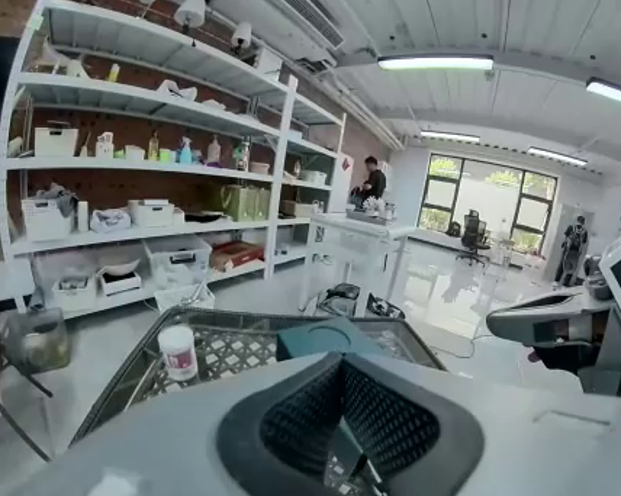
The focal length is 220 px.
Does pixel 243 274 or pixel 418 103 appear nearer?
pixel 243 274

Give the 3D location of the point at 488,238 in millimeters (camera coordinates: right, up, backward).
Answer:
(3933, 211, -3959)

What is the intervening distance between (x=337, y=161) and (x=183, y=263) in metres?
2.10

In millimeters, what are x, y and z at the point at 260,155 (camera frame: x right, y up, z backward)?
(-575, 1034, -2355)

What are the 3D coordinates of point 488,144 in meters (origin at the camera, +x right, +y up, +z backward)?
(4.036, 2.431, -3.807)

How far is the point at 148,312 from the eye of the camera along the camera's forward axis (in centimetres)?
134.3

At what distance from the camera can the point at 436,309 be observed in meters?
1.94

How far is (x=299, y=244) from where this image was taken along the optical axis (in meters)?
2.95

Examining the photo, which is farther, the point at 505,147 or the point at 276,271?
the point at 505,147

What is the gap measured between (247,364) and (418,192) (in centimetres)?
573.9

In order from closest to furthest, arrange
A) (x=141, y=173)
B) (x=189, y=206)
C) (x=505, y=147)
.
(x=141, y=173) < (x=189, y=206) < (x=505, y=147)

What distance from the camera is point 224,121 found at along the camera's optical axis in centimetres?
149.3

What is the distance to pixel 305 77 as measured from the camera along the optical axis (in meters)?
2.46

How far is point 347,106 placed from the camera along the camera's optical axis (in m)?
3.16

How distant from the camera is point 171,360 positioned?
0.29 metres

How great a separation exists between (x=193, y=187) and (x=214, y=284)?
2.995 ft

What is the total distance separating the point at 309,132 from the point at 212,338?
303.9 centimetres

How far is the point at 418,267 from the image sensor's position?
10.644ft

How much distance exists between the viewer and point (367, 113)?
11.186 feet

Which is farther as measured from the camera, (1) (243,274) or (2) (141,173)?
(1) (243,274)

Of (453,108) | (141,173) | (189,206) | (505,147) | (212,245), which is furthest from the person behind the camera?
(505,147)

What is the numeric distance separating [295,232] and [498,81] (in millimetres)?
3437

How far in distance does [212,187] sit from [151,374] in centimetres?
187.4
